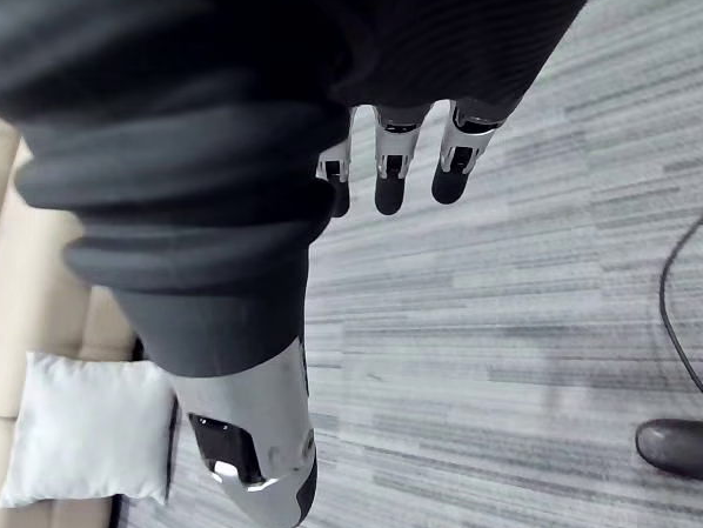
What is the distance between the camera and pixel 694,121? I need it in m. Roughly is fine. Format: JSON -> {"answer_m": 0.55}
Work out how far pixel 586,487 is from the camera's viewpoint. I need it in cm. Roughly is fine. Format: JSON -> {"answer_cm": 50}
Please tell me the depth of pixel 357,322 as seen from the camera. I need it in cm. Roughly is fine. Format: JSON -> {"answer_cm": 78}
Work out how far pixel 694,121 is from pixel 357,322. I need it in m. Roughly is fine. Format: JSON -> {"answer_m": 0.65}
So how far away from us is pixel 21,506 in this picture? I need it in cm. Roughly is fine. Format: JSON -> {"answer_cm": 86}
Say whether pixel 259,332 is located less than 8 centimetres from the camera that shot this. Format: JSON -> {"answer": true}
